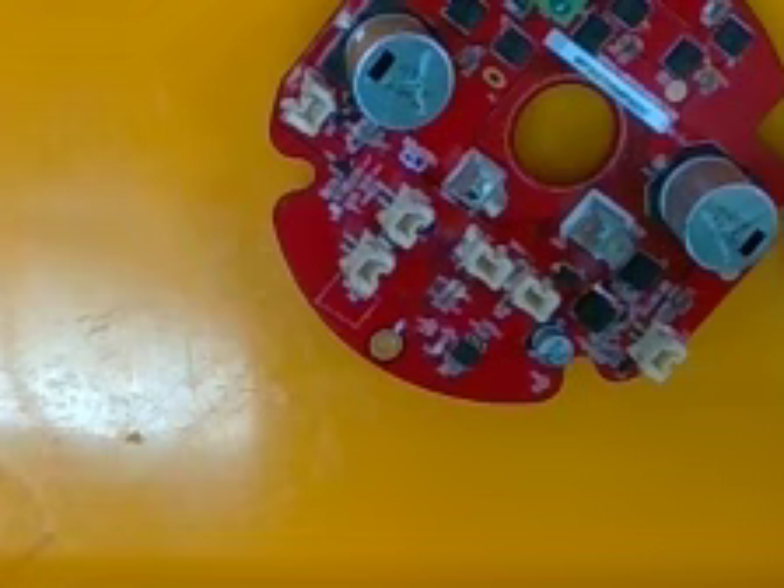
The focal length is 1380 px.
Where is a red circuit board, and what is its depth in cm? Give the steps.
Pixel: (663, 22)
Endpoints: (335, 14), (723, 296)
Span in pixels = sqrt((723 - 335)^2 + (296 - 14)^2) = 480 px
Actual span: about 8.9 cm
Depth = focal length * actual span / span in pixels = 1380 * 8.9 / 480 = 25.6 cm
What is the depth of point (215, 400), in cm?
28.1
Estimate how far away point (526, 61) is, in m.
0.23
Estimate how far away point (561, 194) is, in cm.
24.4
